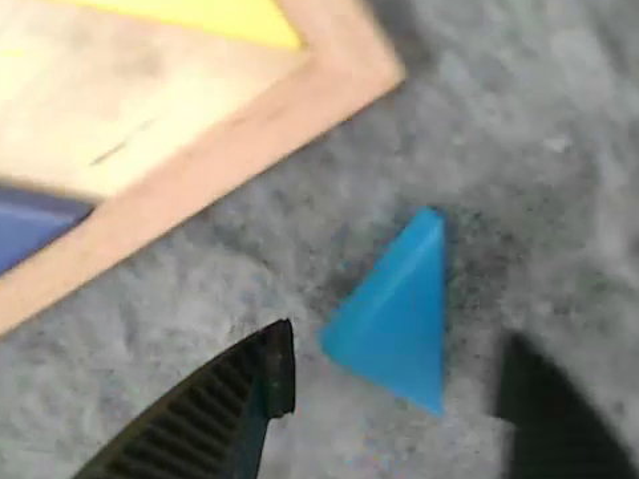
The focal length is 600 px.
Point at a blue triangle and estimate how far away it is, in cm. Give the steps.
Position in the image: (385, 331)
Edges: (339, 310), (443, 311)
Span in pixels = √((443 - 339)² + (311 - 310)²) = 104 px
Real span ≈ 2.1 cm
Distance = focal length · real span / span in pixels = 600 · 2.1 / 104 = 12.1 cm
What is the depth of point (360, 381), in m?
0.140
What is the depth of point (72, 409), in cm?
14.8
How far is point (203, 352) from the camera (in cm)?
13.7
